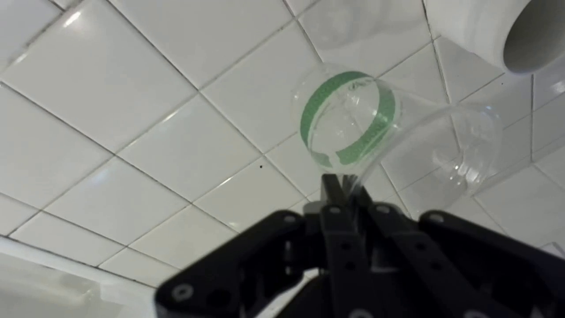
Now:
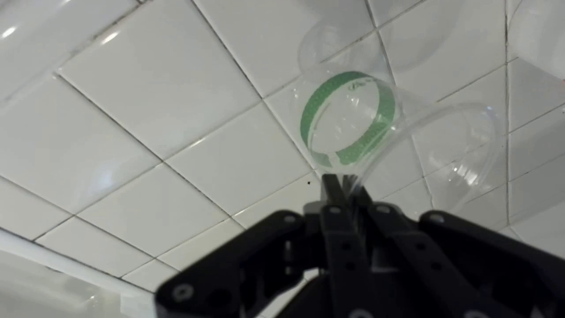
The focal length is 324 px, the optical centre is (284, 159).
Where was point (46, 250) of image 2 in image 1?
[21, 244]
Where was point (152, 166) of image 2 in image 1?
[105, 160]
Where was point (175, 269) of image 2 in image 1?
[149, 257]
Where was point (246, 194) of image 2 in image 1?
[202, 181]
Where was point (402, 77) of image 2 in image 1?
[331, 60]
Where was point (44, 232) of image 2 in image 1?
[16, 227]
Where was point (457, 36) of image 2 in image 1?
[377, 18]
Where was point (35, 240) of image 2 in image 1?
[9, 235]
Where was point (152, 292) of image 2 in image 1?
[130, 279]
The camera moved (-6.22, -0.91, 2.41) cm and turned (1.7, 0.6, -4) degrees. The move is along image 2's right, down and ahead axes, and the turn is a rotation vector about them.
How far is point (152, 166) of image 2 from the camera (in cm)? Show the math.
Same point in image 1: (105, 160)
Lens distortion: small
Without the rotation = (105, 160) rotated by (-1.7, -0.6, 4) degrees = (101, 157)
Parallax in x = 101 - 152 = -51 px
Pixels from centre = 101 - 284 = -183 px
Depth = (focal length * move right - pixels from centre * move ahead) / parallax = (324 * (-6.22) - (-183) * 2.41) / (-51) = (-2015.28 - (-441.03)) / (-51) = -1574.25 / (-51) = 30.9 cm
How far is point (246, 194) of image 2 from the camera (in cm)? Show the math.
Same point in image 1: (202, 181)
Lens distortion: small
Without the rotation = (202, 181) rotated by (-1.7, -0.6, 4) degrees = (197, 185)
Parallax in x = 197 - 246 = -49 px
Pixels from centre = 197 - 284 = -87 px
Depth = (focal length * move right - pixels from centre * move ahead) / parallax = (324 * (-6.22) - (-87) * 2.41) / (-49) = (-2015.28 - (-209.67)) / (-49) = -1805.61 / (-49) = 36.8 cm
